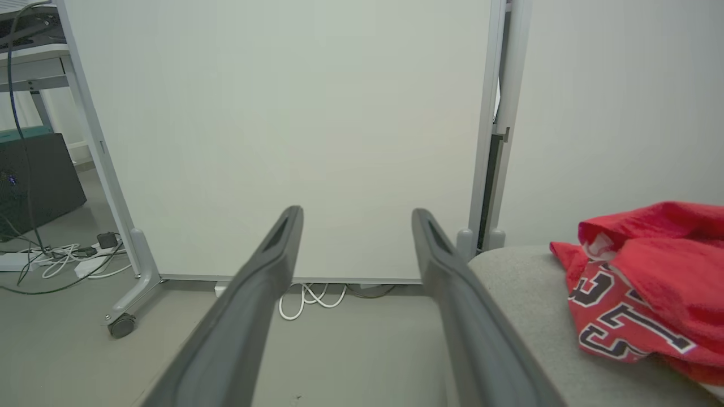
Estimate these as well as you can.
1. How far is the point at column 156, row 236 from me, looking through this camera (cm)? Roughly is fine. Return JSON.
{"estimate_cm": 83}
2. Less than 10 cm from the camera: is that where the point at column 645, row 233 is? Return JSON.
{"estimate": false}
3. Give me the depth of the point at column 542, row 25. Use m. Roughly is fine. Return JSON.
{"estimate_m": 0.53}
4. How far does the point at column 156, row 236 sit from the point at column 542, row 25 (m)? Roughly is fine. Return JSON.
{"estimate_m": 1.12}
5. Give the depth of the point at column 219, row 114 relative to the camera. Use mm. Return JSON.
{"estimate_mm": 666}
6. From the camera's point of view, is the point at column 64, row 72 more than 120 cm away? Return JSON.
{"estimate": false}
